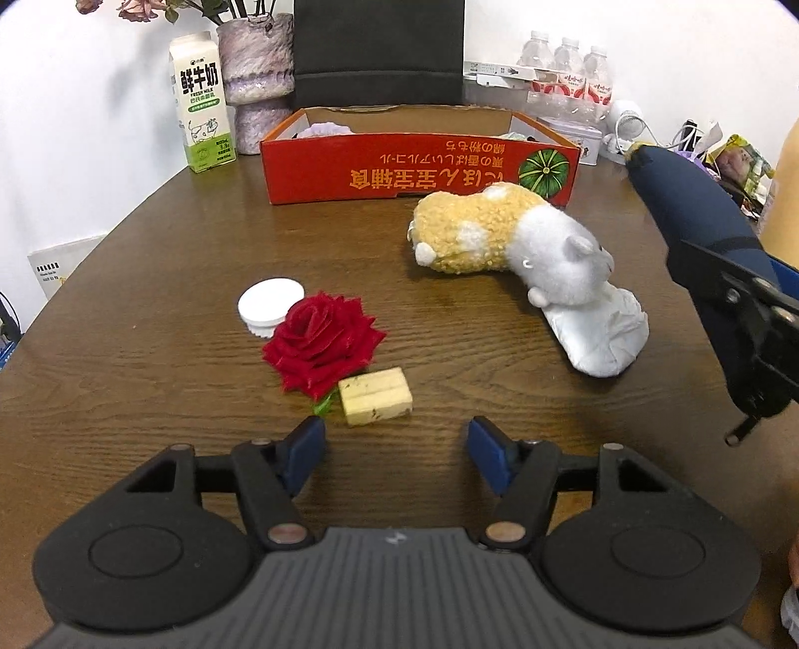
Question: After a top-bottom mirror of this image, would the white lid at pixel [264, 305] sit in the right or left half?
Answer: left

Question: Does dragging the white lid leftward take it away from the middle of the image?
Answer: yes

